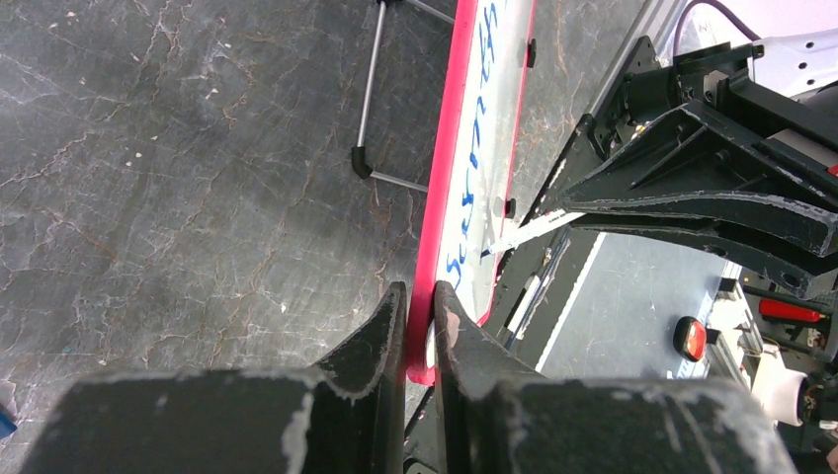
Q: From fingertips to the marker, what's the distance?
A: 129 mm
